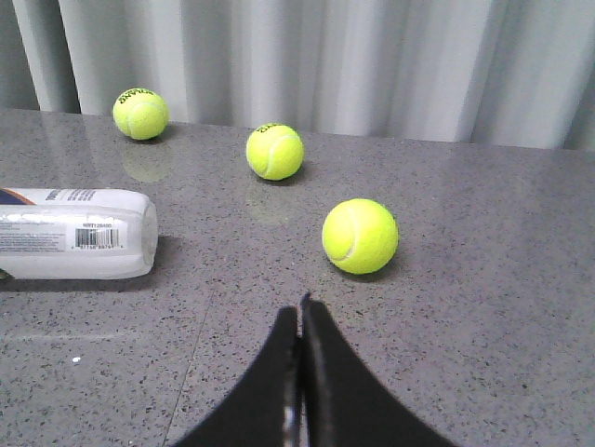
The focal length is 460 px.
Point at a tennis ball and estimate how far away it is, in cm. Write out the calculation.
Location: (360, 230)
Edges: (333, 209), (386, 262)
Span in pixels = √((386 - 333)² + (262 - 209)²) = 75 px
Real span ≈ 6.4 cm
Distance = focal length × real span / span in pixels = 460 × 6.4 / 75 = 39.3 cm
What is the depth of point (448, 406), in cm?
30.6
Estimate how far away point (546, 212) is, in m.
0.518
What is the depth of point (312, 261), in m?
0.425
